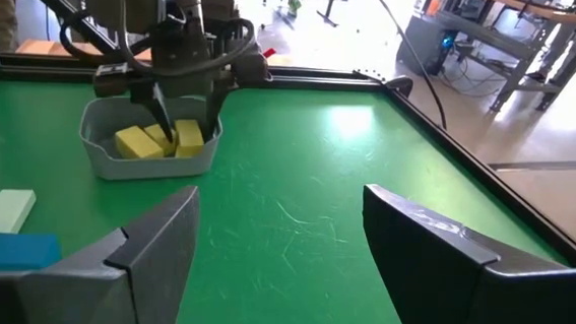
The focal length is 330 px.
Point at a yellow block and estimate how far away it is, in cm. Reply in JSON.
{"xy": [135, 144], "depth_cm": 38.6}
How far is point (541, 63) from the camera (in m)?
3.075
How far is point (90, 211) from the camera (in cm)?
33.9
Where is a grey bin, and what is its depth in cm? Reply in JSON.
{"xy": [111, 114], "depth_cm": 41.2}
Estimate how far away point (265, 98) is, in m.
0.607
